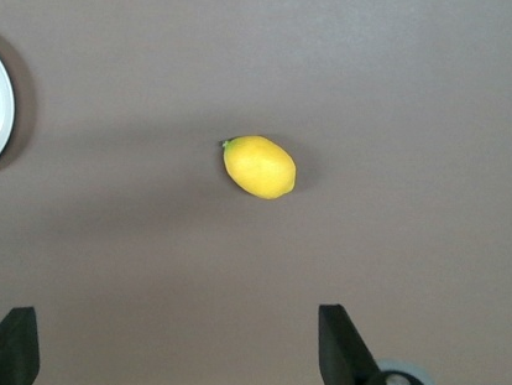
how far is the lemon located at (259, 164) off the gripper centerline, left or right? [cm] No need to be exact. right by 7 cm
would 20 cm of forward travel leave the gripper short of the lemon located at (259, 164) yep
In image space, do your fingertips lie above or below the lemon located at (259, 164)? below
